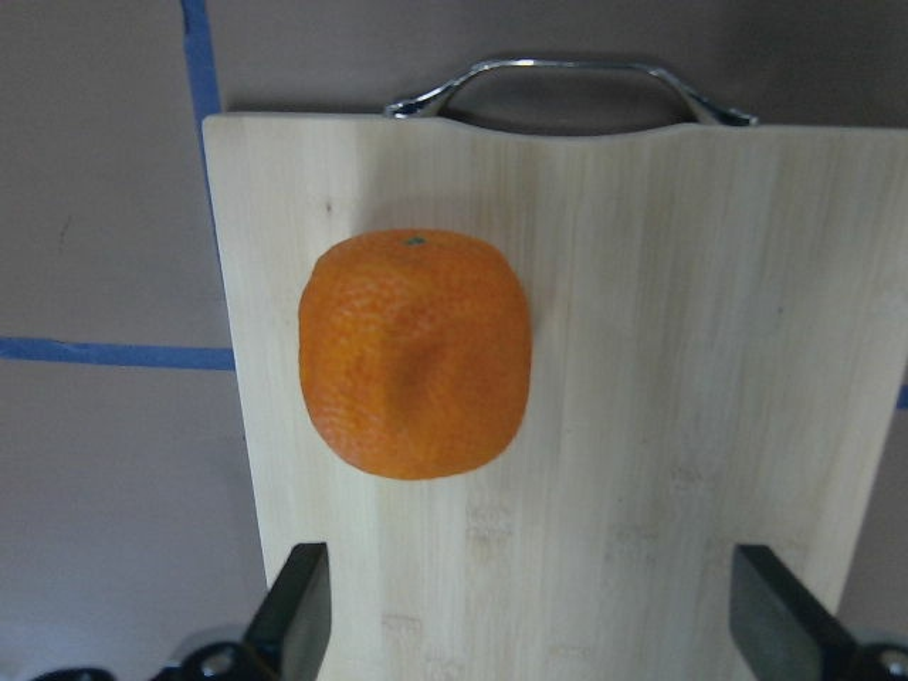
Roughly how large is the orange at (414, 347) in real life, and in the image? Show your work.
True span ≈ 7.3 cm
Opposite edges: (412, 229), (418, 478)
Span in pixels = √((418 − 412)² + (478 − 229)²) = 249 px
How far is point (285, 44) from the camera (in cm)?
22.2
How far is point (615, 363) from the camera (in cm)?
23.5
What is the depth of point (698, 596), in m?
0.269
